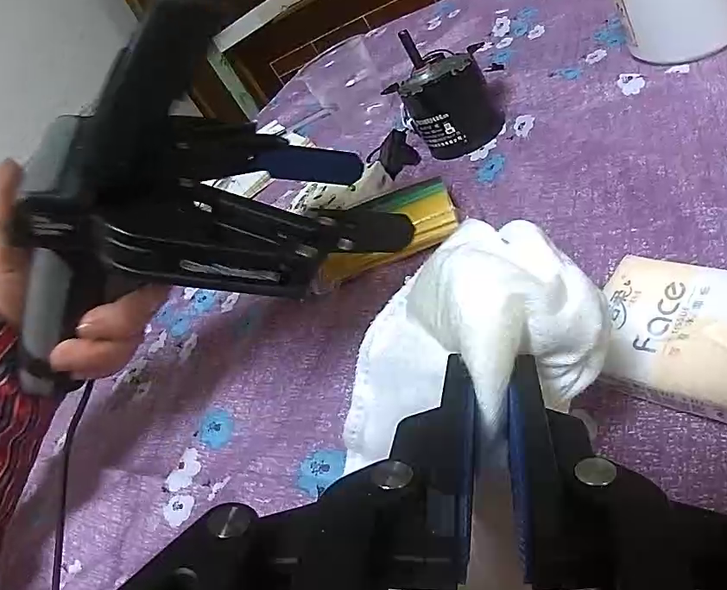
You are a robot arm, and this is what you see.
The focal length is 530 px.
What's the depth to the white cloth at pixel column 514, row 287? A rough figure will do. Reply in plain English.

Roughly 5 inches from the viewpoint.

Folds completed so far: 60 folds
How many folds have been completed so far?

60 folds have been completed so far.

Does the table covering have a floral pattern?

Yes, it has a floral pattern.

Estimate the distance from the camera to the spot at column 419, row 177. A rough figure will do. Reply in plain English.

It's about 14 inches away.

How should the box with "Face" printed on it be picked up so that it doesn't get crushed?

Gently, by its sides

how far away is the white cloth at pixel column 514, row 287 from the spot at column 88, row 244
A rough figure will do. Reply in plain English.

Roughly 6 inches in a straight line.

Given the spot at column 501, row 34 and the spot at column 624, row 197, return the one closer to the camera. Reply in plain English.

Looks like the spot at column 624, row 197.

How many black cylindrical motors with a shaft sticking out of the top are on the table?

There is one such motor.

